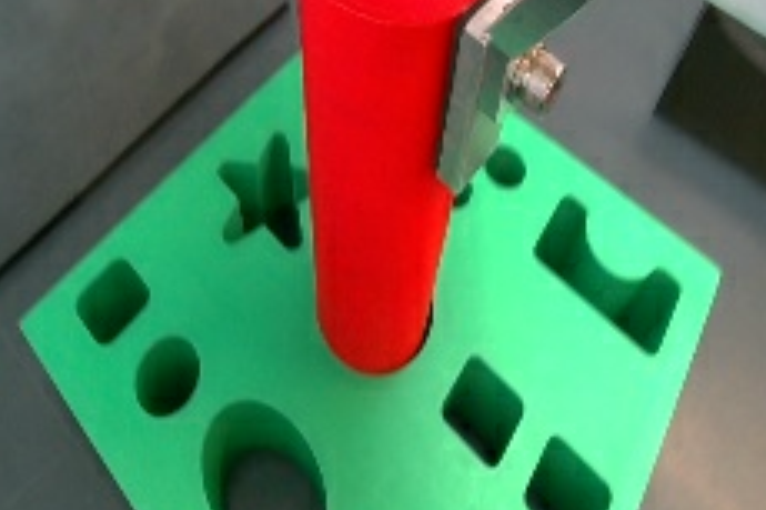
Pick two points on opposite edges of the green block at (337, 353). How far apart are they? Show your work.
Real size: about 25.3 cm
Edges: (84, 263), (652, 466)
Size in pixels = sqrt((652 - 84)^2 + (466 - 263)^2) = 603 px
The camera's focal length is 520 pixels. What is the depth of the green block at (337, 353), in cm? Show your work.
Depth = focal length * real size / size in pixels = 520 * 25.3 / 603 = 21.8 cm
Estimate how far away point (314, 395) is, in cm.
21.6
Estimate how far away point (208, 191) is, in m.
0.262
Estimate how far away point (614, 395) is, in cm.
21.8
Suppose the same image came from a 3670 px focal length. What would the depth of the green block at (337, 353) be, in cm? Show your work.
Depth = focal length * real size / size in pixels = 3670 * 25.3 / 603 = 154.0 cm
